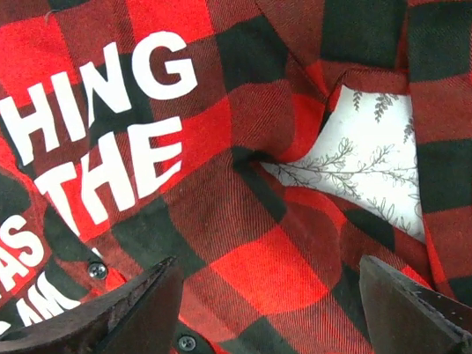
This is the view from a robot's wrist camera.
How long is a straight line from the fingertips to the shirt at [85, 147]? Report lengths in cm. about 11.2 centimetres
